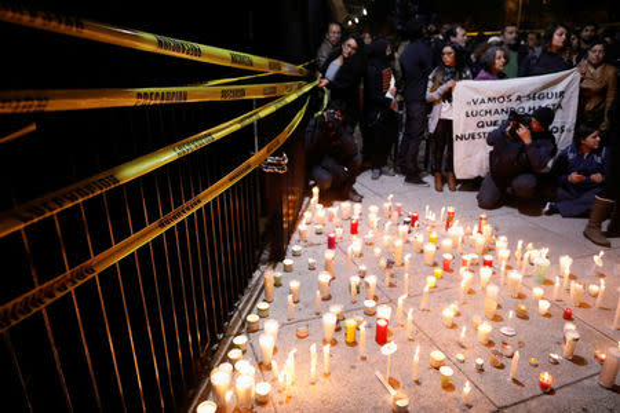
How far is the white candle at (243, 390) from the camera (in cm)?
229.5
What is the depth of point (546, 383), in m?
2.537
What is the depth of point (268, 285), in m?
3.469
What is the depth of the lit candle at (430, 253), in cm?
416.4
